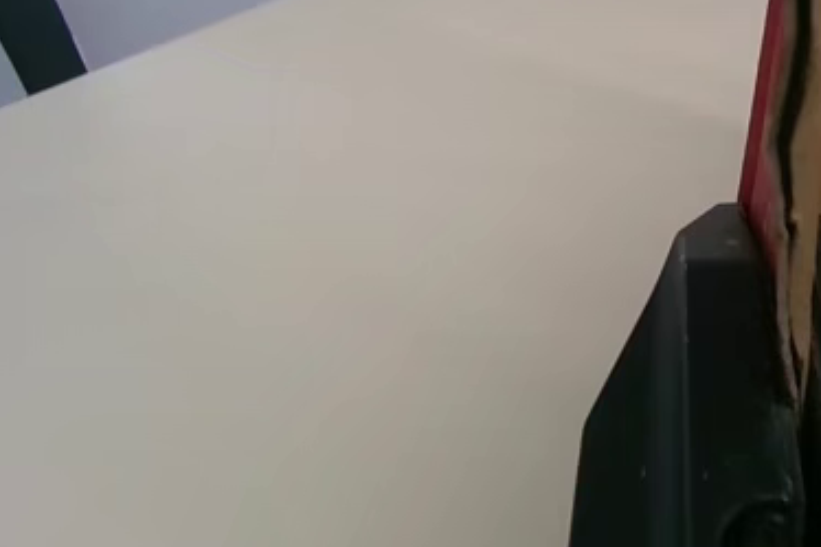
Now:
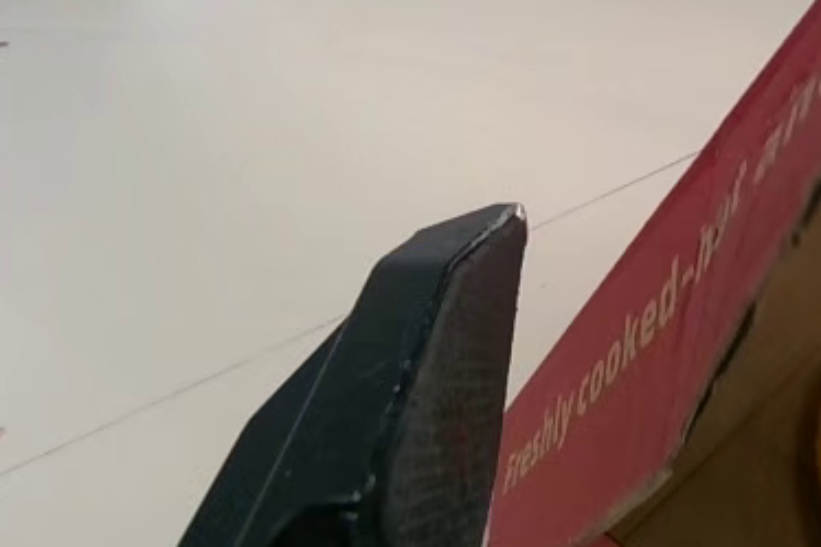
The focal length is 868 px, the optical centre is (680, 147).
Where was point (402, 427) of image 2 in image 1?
on the gripper
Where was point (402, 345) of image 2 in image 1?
on the gripper
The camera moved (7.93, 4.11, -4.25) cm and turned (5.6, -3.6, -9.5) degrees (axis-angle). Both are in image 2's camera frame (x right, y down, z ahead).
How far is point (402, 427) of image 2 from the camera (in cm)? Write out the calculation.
Match in image 1: it moves with the camera, so can't triangulate
Depth by eye ≈ 6.2 cm
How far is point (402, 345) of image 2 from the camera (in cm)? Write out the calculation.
Match in image 1: it moves with the camera, so can't triangulate
Depth by eye ≈ 6.7 cm
